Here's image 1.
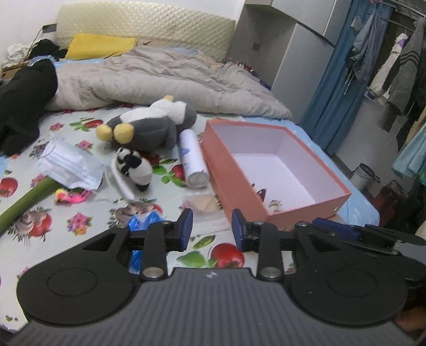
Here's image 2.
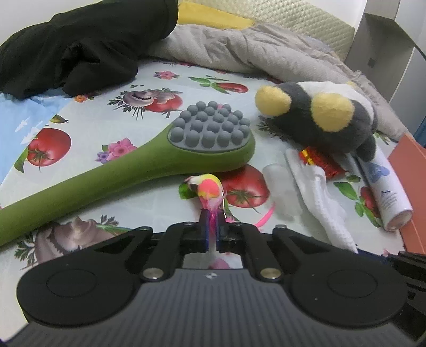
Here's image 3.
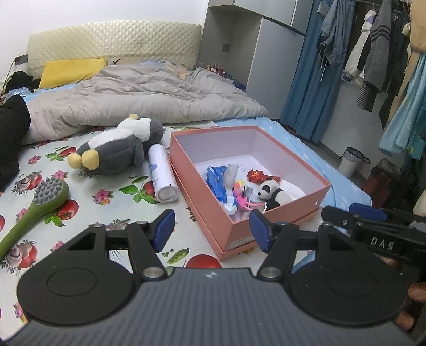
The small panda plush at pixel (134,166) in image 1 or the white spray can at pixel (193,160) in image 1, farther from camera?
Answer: white spray can
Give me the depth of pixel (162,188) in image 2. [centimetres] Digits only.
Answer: 19.7
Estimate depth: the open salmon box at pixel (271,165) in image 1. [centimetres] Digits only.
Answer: 66.7
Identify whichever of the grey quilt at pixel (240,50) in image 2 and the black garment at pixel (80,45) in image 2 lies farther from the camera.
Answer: grey quilt
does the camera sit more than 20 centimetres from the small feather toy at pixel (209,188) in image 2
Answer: no
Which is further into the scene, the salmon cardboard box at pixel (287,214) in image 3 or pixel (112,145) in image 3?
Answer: pixel (112,145) in image 3
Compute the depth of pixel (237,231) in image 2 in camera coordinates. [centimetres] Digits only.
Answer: 10.4
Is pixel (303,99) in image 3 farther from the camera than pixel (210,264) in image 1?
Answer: yes
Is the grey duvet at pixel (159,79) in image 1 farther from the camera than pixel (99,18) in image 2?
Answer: yes
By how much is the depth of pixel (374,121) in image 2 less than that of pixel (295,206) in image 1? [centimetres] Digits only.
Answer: 22.2
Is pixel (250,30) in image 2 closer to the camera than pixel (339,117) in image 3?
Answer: yes
